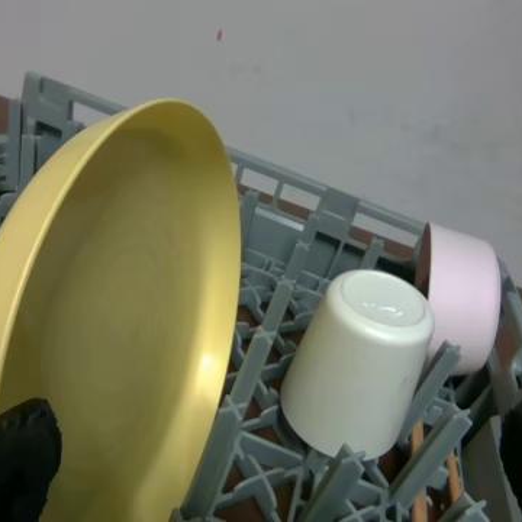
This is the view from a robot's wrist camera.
To bring the tool in line with the plate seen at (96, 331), nudge it left.
Along the tool axis, the white cup seen at (354, 371) sits beyond the tool tip by 0.112 m.
In the pointing direction, the distance still to close between the jaws and the plate is 0.083 m.
